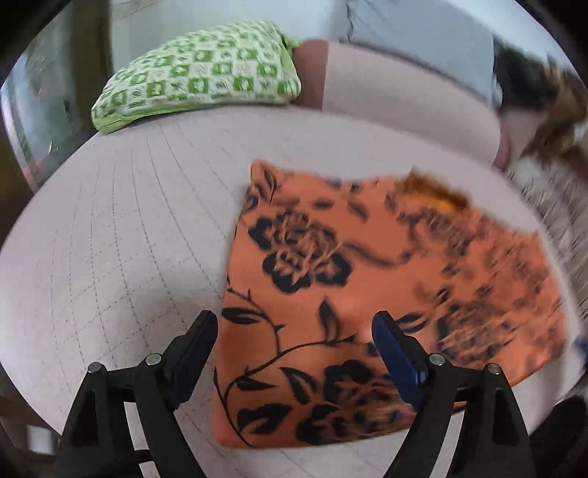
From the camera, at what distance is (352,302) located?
0.139 metres

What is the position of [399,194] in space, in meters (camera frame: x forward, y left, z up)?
(0.237, -0.124, 0.064)

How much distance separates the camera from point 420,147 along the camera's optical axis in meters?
0.444

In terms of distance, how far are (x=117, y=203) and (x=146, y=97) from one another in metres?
0.333

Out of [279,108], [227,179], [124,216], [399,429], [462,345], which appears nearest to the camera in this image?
[399,429]

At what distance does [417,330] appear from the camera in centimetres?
12.6

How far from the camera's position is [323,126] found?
0.407 m

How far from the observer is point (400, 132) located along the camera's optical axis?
0.500 metres

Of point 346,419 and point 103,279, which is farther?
point 103,279

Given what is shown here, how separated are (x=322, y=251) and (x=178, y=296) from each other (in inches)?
4.25

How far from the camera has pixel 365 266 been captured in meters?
0.160

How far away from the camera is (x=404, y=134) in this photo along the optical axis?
0.497m

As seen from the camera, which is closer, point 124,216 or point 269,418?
point 269,418

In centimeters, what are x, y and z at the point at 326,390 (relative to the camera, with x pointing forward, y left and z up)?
(10.1, -1.7, -7.3)

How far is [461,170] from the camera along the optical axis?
1.335 feet

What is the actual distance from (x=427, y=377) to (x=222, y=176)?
0.260 meters

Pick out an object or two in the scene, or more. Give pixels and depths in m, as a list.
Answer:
- pink bolster (404, 96): 0.436 m
- green checked pillow (198, 81): 0.343 m
- pale quilted bed (139, 228): 0.178 m

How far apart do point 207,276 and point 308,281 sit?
0.073 meters
